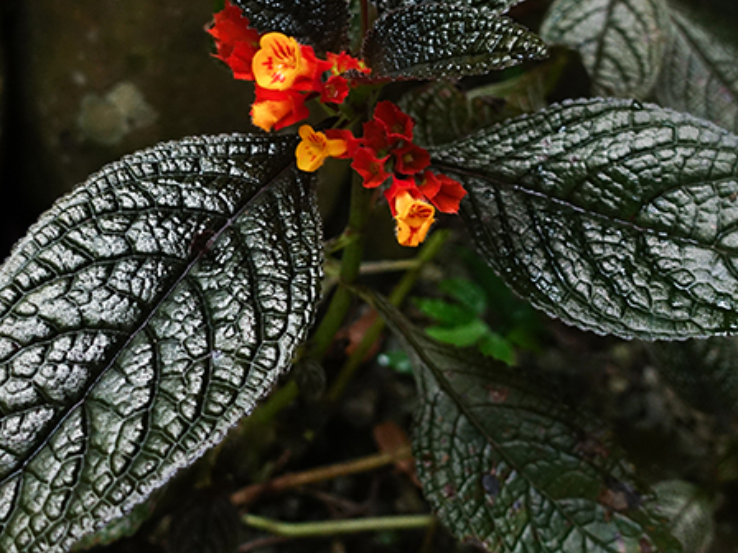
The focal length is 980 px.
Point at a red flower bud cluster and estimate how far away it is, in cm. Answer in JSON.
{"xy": [280, 69], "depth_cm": 17.7}
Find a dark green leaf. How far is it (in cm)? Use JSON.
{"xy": [666, 226], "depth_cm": 18.7}
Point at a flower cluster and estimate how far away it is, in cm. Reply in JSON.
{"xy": [387, 168], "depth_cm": 19.8}
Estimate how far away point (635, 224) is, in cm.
19.0
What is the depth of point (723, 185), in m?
0.187
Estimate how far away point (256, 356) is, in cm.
17.4
